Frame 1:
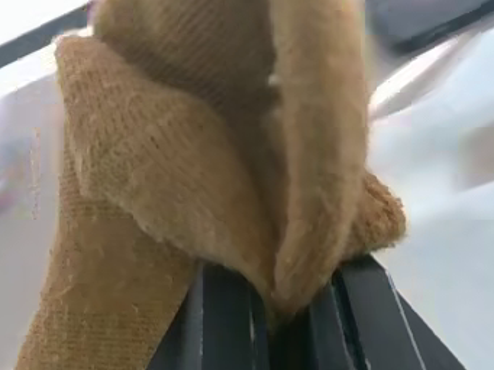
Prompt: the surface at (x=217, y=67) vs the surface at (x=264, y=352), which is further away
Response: The surface at (x=217, y=67).

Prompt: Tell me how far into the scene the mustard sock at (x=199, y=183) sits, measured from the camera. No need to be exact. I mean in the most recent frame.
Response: About 8 cm.

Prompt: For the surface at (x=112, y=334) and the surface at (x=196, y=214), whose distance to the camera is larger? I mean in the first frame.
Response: The surface at (x=112, y=334).

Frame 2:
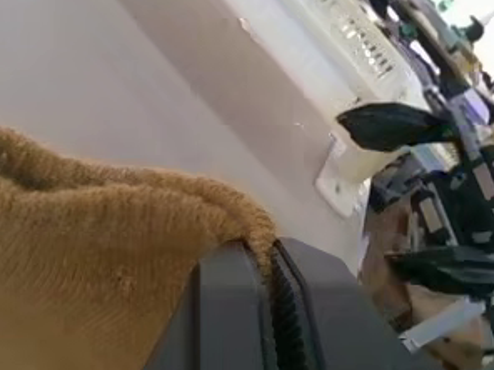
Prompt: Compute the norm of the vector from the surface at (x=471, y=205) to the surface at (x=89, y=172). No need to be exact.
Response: About 30 cm.

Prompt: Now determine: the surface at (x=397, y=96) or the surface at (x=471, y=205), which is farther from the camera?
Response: The surface at (x=397, y=96).

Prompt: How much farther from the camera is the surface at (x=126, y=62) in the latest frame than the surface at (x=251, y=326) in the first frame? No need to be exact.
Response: 39 cm.

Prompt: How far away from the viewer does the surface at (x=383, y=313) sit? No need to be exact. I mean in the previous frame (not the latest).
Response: About 7 cm.

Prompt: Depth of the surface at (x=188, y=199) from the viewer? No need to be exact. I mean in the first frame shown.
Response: About 8 cm.

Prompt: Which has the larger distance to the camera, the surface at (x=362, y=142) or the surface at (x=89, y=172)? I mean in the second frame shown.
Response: The surface at (x=362, y=142).

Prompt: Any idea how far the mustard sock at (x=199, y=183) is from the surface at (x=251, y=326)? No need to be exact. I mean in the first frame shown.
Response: About 2 cm.

